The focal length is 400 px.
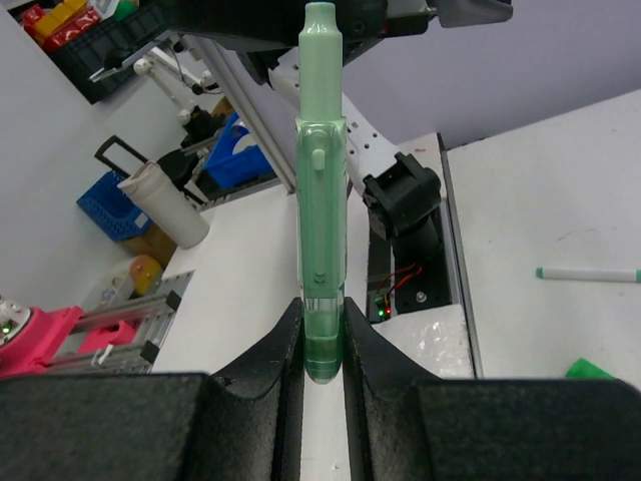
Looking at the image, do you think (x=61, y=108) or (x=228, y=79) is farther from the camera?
(x=61, y=108)

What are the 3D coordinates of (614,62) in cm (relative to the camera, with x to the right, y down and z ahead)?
(45.0, -28.9, 61.2)

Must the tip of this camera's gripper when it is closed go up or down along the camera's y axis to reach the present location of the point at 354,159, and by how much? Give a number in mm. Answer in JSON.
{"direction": "up", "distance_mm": 120}

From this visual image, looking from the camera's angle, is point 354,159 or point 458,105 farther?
point 458,105

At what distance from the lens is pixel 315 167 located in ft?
0.323

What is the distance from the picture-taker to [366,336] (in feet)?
0.330

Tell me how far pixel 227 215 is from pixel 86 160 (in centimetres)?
195.7

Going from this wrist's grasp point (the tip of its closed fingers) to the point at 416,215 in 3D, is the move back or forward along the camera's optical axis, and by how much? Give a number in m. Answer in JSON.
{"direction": "forward", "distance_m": 0.317}

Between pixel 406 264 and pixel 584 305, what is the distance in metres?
0.214

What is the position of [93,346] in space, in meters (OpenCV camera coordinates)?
(-0.460, 0.195, 0.765)

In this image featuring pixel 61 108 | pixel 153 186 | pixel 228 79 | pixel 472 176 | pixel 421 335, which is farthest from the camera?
pixel 61 108

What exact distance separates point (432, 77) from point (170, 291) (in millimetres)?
604

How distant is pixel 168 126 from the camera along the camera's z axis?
2908 mm

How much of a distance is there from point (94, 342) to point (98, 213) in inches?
70.38

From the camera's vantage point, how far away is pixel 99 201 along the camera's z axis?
225.4 cm

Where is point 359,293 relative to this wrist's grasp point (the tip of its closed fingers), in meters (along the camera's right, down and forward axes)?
(0.045, 0.048, 0.411)

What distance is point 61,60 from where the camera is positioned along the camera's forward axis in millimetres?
2293

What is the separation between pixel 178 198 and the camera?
81.5cm

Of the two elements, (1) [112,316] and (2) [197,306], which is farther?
(1) [112,316]

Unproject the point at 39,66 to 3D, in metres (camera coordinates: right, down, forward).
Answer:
(-1.622, -1.010, 2.186)

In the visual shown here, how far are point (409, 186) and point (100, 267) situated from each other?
7.805 feet

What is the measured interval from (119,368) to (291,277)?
0.339 metres

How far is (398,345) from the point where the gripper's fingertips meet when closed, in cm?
34.5

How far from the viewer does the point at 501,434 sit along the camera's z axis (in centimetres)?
3.1

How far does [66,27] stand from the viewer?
232.6 cm

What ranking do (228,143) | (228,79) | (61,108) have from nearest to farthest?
(228,79) → (228,143) → (61,108)

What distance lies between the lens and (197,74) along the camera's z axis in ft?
4.399
